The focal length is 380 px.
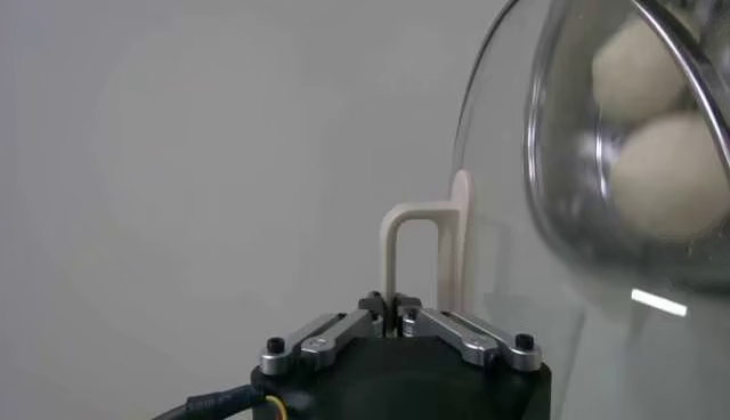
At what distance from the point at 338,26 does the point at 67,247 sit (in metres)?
0.531

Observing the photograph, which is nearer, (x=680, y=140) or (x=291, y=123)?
(x=680, y=140)

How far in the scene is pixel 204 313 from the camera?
0.590 m

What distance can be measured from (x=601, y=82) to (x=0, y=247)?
0.817 metres

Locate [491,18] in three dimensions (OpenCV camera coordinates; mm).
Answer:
(166, -264, 506)

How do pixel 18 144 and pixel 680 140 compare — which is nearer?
pixel 680 140

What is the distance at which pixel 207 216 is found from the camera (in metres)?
0.571

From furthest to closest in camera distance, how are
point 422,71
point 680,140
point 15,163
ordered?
1. point 15,163
2. point 422,71
3. point 680,140

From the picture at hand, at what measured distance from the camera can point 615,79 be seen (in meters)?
0.278

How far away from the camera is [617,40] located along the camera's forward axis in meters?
0.284

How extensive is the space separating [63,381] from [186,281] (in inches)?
10.82

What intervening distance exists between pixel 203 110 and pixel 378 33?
276 millimetres

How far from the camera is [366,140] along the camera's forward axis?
54.0cm

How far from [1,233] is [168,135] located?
303 millimetres

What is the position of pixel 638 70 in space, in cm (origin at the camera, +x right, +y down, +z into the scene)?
(19.3, -10.2, 26.5)

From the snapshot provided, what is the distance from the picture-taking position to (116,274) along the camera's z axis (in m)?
0.584

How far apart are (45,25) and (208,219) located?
361 millimetres

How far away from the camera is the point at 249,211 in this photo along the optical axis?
0.567 meters

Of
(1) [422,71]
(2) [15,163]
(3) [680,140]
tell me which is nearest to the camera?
(3) [680,140]

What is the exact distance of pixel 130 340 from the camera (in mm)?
599

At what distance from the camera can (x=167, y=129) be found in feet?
1.826

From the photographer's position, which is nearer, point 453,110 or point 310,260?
point 453,110

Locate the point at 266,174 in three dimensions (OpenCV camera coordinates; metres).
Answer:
(-0.152, -0.059, 0.558)
